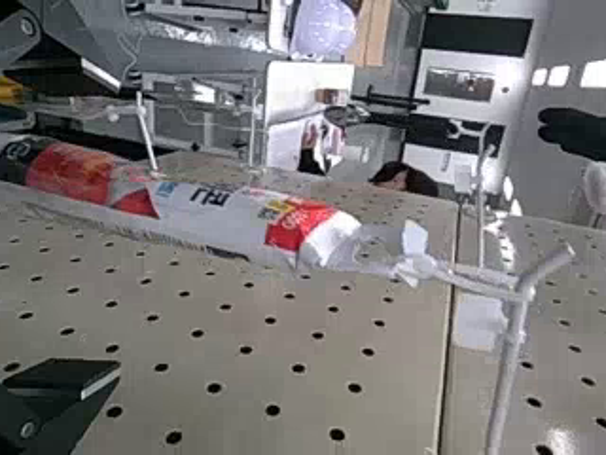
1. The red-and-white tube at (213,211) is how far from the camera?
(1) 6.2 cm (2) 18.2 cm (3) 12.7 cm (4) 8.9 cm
3
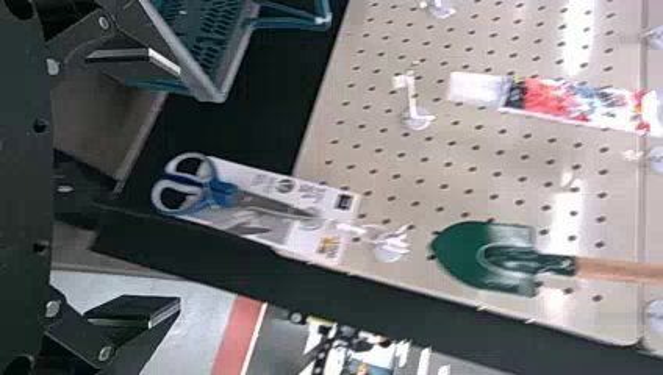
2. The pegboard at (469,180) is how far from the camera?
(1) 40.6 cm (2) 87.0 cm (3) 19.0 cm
1
